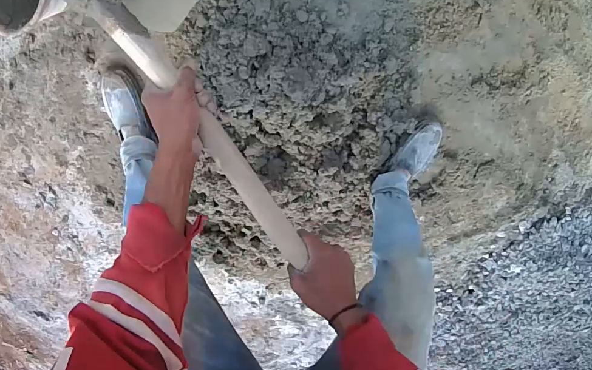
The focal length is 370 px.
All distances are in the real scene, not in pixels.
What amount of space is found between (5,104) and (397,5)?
119.3cm

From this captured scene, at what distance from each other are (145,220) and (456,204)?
3.478 ft

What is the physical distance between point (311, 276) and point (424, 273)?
9.08 inches

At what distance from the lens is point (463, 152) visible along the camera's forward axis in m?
1.035

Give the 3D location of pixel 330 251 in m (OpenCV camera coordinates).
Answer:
(0.050, 0.091, 0.513)

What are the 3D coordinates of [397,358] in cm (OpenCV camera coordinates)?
(13.2, 21.0, 41.4)

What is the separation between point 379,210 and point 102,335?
0.686 meters

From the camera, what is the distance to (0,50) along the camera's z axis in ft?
2.633

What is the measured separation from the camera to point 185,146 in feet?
1.392

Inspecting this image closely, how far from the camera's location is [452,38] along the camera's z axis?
88.6 centimetres

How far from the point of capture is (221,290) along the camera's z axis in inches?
53.26

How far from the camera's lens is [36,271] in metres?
1.347

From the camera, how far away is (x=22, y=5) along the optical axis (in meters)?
0.656

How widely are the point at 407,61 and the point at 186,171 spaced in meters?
0.705

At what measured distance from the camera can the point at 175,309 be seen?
367 mm

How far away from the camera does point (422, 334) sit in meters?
0.533

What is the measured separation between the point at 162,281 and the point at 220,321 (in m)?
0.275

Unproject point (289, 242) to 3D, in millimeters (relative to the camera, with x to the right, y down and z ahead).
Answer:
(-8, 77, 498)
